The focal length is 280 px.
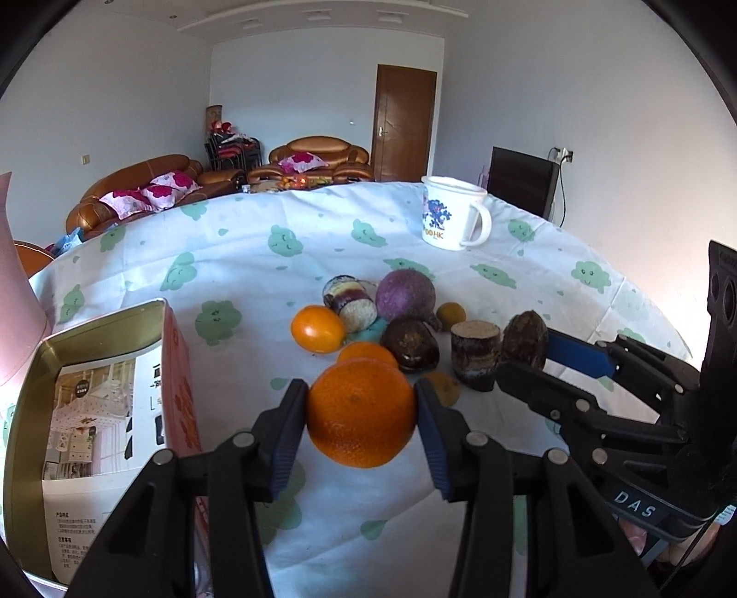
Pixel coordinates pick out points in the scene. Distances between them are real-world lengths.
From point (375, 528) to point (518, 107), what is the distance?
2538 millimetres

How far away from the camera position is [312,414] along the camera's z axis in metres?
0.102

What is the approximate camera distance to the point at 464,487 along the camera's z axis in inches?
2.46

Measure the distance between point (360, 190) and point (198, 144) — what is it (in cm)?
416.5

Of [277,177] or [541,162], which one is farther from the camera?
[277,177]

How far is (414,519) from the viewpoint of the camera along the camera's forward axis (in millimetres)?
115

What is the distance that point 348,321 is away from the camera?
219 millimetres

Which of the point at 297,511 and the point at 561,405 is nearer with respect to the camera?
the point at 561,405

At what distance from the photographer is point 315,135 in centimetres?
345.4

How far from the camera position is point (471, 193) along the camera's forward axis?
1.096ft

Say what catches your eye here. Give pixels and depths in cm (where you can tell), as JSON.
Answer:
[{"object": "worktop", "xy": [576, 285], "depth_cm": 31.7}, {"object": "large orange", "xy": [360, 413], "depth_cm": 9.7}, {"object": "open tin", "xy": [28, 396]}]

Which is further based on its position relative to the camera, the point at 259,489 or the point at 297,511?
the point at 297,511

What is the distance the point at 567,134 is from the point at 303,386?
6.224 feet

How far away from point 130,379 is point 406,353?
0.215 m

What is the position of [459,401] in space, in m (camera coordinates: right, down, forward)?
(0.068, 0.060, 0.181)

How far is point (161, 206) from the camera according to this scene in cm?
183.7

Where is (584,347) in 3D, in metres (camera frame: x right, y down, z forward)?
(0.128, 0.018, 0.123)

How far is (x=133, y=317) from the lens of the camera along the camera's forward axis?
6.69 inches
